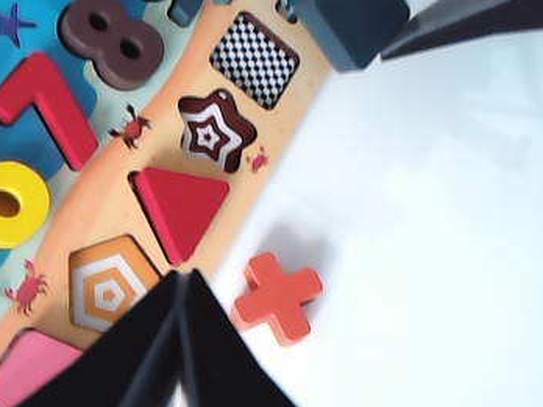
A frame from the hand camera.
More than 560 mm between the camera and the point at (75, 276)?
no
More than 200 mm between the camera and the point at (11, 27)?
yes
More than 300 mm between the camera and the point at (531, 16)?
no
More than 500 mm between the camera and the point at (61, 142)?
no
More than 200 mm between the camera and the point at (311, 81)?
yes
